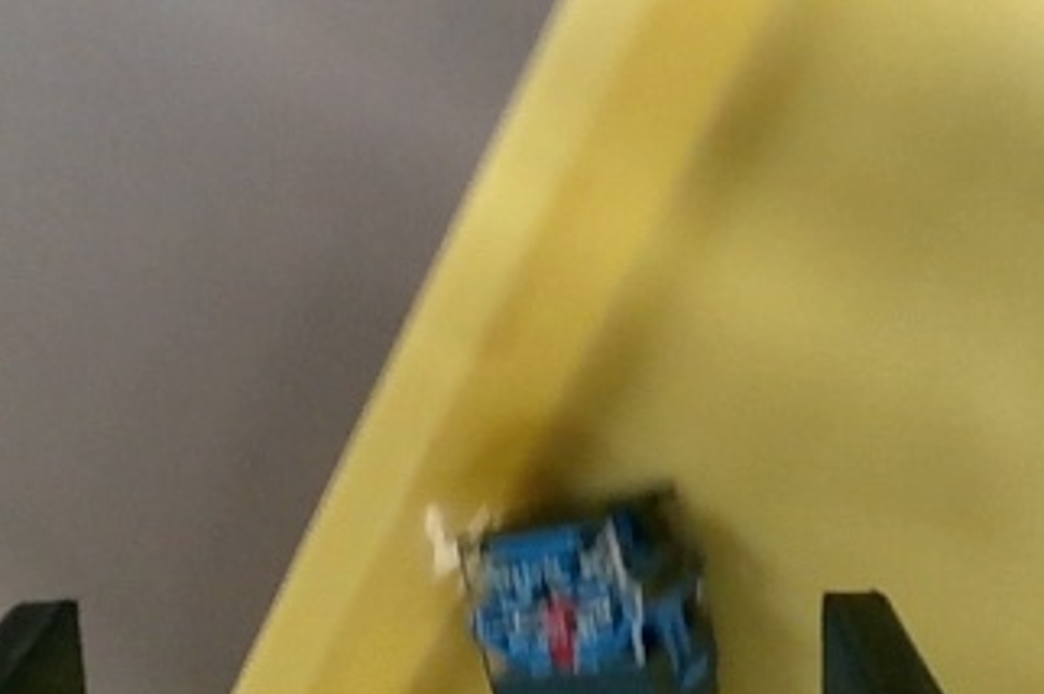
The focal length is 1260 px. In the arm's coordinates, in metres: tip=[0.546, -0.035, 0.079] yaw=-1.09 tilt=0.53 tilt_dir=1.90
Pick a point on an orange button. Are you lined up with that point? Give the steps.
Orange button: at (604, 659)
Going straight down, the gripper lands at: (697, 459)
Gap right in the picture ≈ -0.005 m
Gap up in the picture ≈ -0.029 m
Picture right, in the arm's axes = (cos(yaw), sin(yaw)) = (cos(-1.09), sin(-1.09)) = (0.462, -0.887)
Picture up, in the arm's axes = (-sin(yaw), cos(yaw)) = (0.887, 0.462)
Move = gap right × picture right + gap up × picture up = -0.005 × (0.462, -0.887) + (-0.029) × (0.887, 0.462) = (-0.028, -0.009) m
Target = tip + move = (0.546, -0.035) + (-0.028, -0.009) = (0.518, -0.044) m
Length of the move = √((-0.028)² + (-0.009)²) = 0.029 m
Lined up (within 0.02 m)? 0.029 ≥ 0.02, so no
